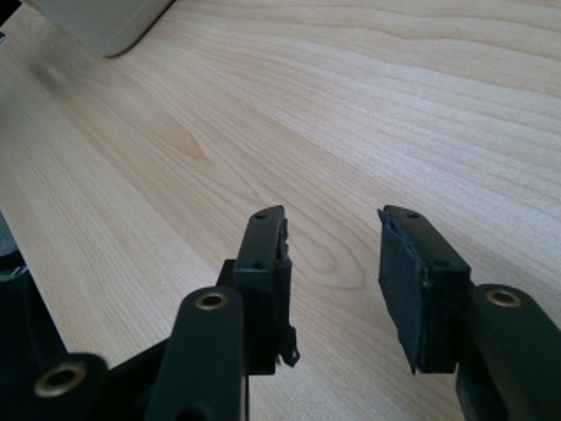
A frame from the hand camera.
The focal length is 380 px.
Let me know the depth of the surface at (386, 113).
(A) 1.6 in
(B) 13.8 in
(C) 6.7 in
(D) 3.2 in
C
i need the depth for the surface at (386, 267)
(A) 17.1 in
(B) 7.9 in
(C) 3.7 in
C
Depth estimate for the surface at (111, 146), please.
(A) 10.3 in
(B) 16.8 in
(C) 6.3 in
A
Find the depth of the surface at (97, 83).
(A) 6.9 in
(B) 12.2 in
B
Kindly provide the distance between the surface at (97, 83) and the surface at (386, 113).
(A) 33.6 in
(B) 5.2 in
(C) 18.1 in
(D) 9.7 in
D
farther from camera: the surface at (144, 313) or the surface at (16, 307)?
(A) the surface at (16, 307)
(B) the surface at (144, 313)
A
